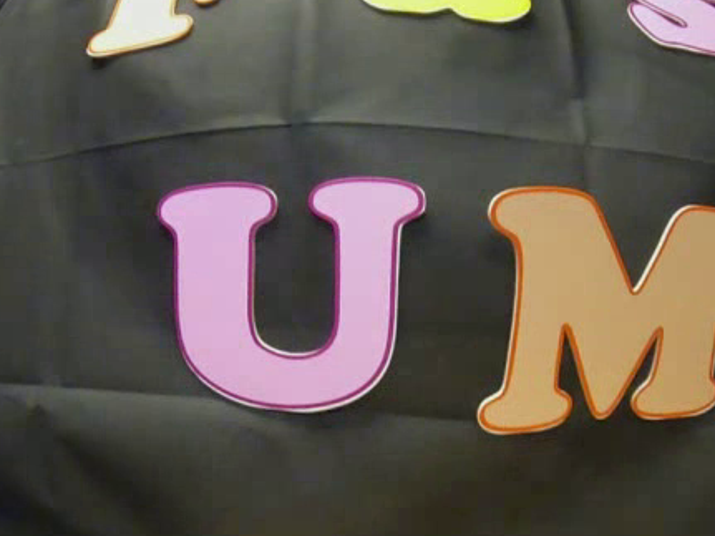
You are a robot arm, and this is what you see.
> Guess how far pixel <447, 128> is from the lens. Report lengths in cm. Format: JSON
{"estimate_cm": 59}
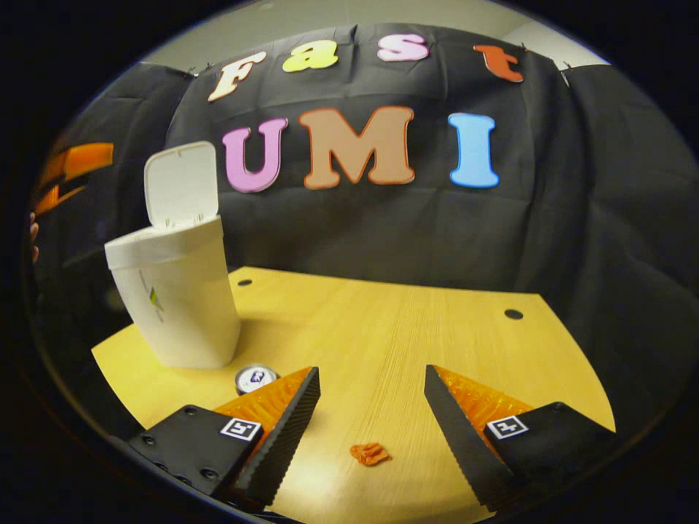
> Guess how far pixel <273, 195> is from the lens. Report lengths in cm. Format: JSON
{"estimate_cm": 80}
